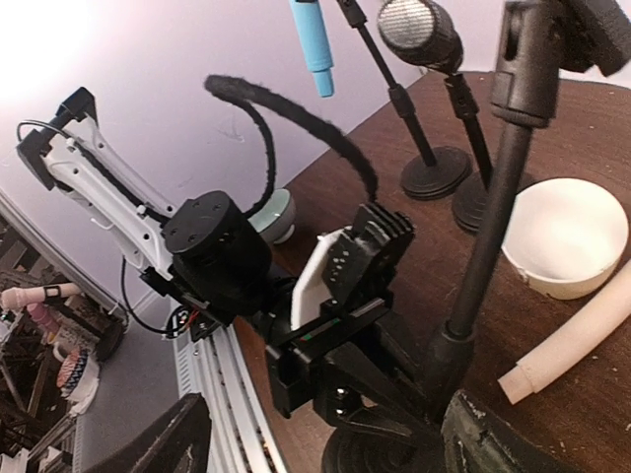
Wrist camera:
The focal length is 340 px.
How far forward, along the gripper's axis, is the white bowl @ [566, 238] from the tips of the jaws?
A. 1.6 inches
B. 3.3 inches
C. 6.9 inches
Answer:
C.
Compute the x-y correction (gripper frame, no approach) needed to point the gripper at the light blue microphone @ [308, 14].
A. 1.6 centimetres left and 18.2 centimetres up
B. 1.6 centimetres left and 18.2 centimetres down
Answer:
A.
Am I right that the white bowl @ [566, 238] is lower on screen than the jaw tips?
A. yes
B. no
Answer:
B.
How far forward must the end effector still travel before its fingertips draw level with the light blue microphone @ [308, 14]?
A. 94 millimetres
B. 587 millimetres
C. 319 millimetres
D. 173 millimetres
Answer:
C.
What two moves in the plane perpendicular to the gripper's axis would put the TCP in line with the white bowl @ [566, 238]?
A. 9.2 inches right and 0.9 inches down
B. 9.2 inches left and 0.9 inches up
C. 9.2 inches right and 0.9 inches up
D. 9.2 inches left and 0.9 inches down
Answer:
A.
